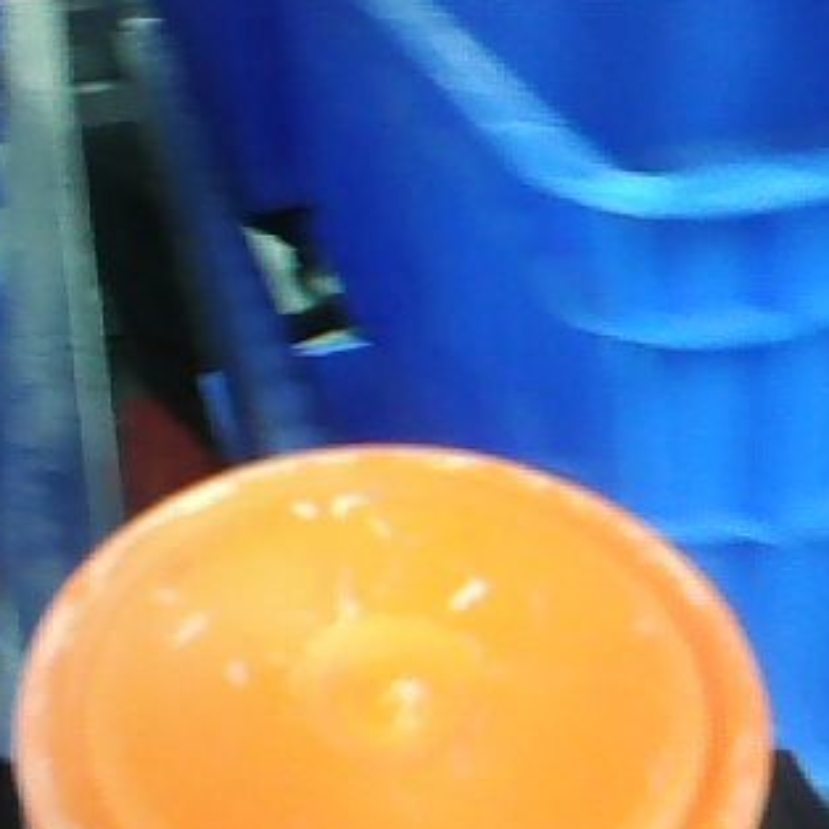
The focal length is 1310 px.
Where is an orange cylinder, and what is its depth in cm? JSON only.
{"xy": [394, 737], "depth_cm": 7.9}
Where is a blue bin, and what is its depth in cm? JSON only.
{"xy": [803, 215], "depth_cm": 22.1}
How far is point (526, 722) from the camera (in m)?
0.081
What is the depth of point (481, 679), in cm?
8.3
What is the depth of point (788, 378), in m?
0.241
